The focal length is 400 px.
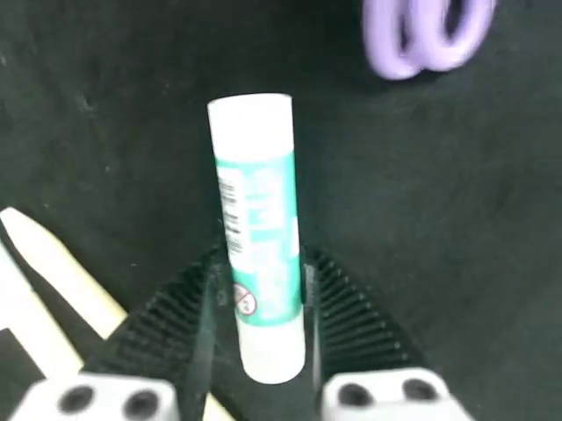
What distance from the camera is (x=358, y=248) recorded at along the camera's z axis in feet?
0.466

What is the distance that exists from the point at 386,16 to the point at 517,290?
0.360ft

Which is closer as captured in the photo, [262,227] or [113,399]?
[113,399]

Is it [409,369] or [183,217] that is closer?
[409,369]

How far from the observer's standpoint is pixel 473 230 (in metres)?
0.139

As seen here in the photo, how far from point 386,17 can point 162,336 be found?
101mm

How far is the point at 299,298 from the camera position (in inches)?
4.97

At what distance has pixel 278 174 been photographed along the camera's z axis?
0.115m

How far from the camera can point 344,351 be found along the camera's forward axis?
3.54 inches

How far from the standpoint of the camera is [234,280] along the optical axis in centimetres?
12.4

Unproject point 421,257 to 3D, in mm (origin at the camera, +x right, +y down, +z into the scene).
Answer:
(52, 18, 144)

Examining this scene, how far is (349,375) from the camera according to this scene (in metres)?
0.080

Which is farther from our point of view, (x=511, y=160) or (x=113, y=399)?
(x=511, y=160)

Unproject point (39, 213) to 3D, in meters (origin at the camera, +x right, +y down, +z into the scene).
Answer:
(-0.081, 0.002, 0.137)

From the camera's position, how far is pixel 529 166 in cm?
13.0

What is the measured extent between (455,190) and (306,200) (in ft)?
0.163

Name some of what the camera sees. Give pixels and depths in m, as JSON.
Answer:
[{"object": "glue stick", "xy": [255, 202], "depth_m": 0.114}]

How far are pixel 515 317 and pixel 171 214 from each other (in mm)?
135
